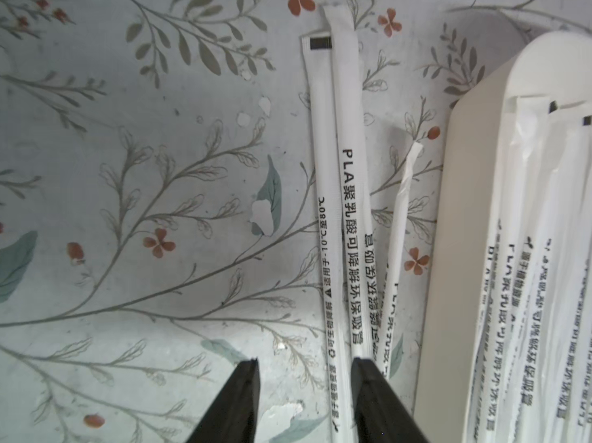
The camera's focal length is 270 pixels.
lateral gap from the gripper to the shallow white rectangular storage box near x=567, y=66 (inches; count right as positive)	+4.4
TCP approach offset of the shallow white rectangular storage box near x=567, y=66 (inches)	2.9
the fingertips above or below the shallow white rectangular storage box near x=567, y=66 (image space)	below
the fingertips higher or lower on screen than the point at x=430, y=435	higher
